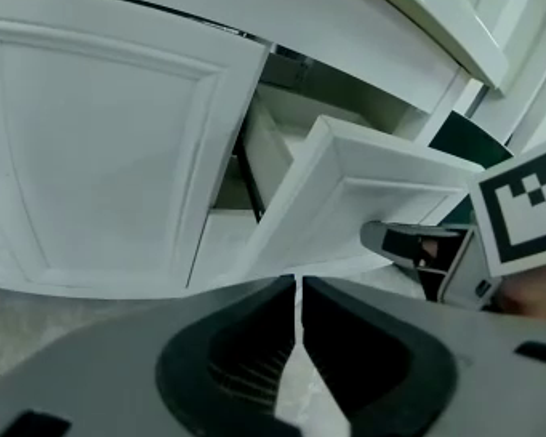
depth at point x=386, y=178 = 178 millimetres.
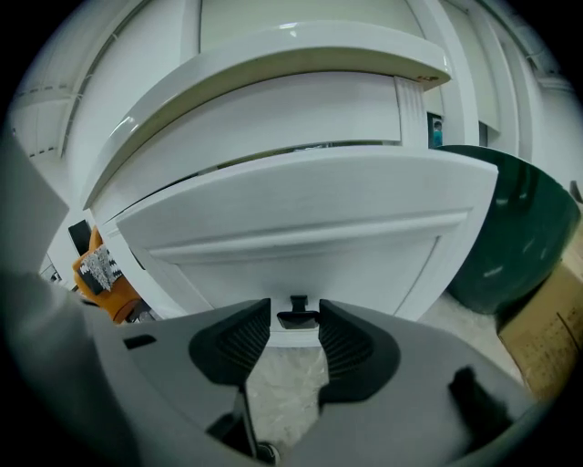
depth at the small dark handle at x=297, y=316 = 99 millimetres.
